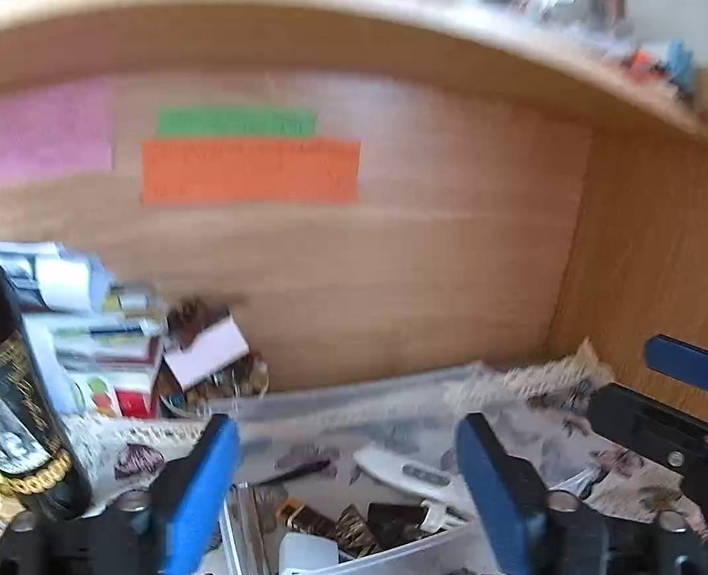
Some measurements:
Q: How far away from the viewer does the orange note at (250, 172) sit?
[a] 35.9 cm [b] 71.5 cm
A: [a] 35.9 cm
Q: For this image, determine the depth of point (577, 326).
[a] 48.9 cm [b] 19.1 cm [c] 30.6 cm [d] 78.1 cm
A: [a] 48.9 cm
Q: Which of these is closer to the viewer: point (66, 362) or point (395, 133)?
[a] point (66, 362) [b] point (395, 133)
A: [a] point (66, 362)
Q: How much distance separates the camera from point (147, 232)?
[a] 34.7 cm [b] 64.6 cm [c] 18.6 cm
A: [a] 34.7 cm
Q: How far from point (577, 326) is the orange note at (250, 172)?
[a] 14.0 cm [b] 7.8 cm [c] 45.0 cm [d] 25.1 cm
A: [c] 45.0 cm
